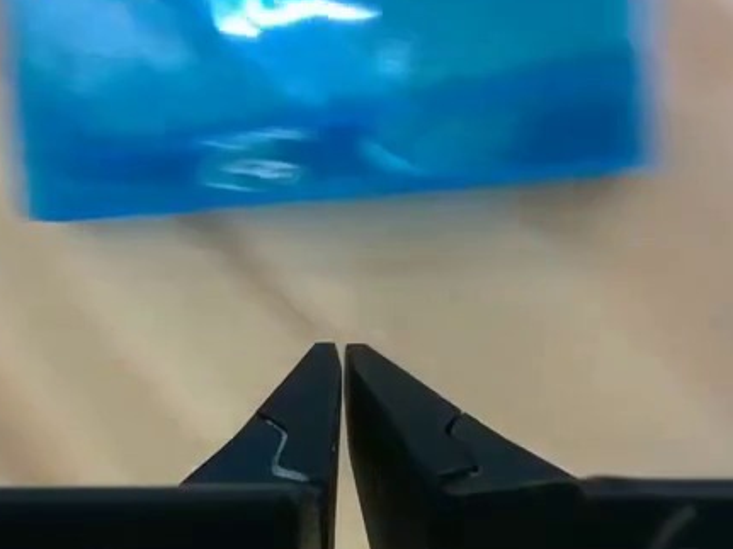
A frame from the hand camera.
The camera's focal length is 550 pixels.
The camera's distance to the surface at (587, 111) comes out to 9.7 cm.
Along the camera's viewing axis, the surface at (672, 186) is 9.7 cm out.
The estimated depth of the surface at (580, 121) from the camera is 9.7 cm.
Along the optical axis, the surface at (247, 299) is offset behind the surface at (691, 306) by 2.8 cm.
